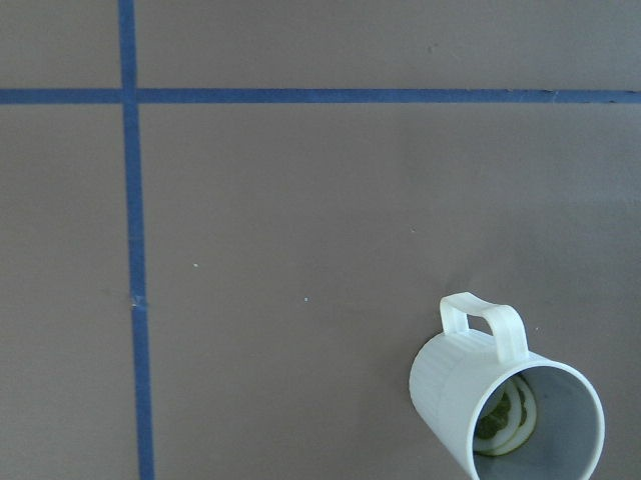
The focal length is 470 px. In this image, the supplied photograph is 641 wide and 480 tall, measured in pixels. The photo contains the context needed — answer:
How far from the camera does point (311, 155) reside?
318mm

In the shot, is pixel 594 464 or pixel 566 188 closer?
pixel 594 464

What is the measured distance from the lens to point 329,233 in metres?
0.32

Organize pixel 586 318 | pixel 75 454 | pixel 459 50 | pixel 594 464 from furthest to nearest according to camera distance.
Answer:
pixel 586 318, pixel 459 50, pixel 75 454, pixel 594 464

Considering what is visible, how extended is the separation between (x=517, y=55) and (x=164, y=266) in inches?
11.50

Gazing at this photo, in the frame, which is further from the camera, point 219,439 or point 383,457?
point 383,457

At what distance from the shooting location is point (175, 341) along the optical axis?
0.31 metres

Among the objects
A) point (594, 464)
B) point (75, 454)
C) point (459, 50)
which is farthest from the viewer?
point (459, 50)

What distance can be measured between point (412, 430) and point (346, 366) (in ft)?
0.23

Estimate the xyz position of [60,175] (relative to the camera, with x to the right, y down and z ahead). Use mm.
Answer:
(-163, -42, 292)

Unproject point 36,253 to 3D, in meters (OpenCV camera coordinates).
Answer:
(-0.178, 0.007, 0.291)

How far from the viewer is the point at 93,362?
299mm

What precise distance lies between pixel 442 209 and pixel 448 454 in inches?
7.13

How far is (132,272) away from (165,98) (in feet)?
0.38

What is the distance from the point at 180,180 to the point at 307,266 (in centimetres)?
10.2

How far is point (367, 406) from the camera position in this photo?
33.2 centimetres

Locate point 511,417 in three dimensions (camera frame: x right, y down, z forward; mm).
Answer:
(125, 115, 305)

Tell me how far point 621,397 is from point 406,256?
21.2 cm

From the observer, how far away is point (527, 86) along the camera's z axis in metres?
0.34

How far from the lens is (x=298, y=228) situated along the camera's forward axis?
1.045ft

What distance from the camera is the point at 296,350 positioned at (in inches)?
12.66

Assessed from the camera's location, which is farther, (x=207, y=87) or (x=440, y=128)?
(x=440, y=128)

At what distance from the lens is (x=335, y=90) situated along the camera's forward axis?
1.047ft
